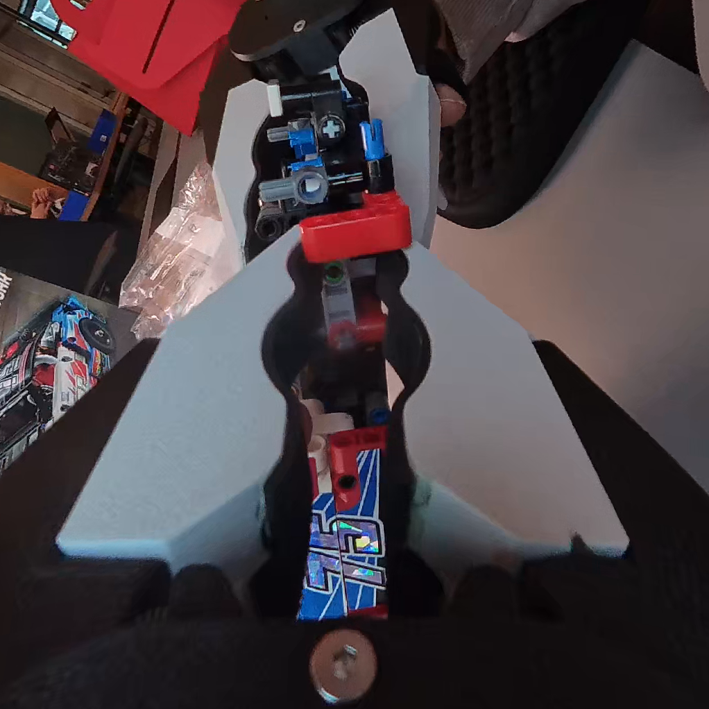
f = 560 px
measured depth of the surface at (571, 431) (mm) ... 81
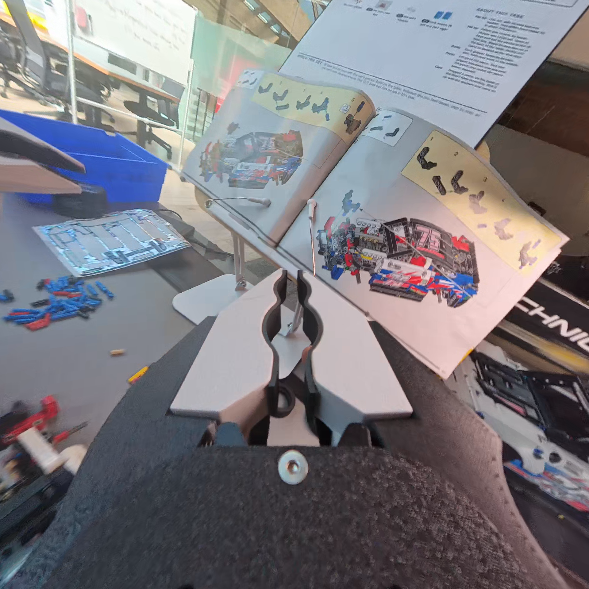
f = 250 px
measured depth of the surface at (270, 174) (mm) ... 313
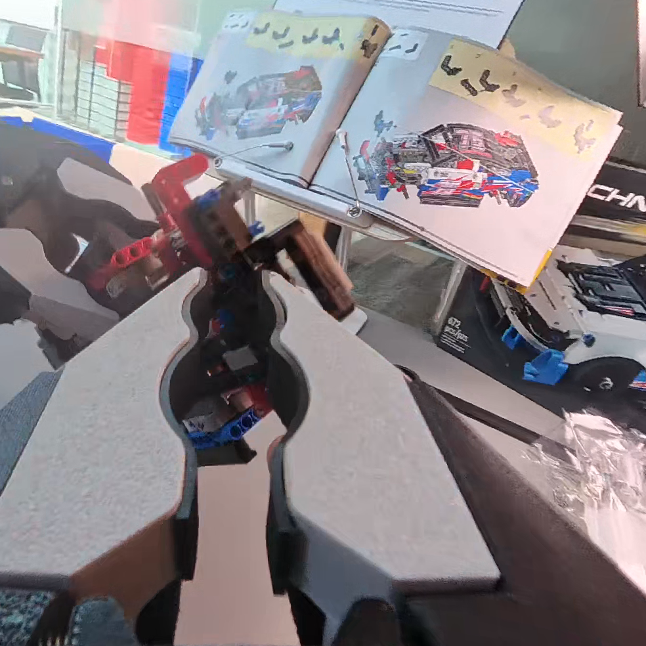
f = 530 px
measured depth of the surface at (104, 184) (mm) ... 284
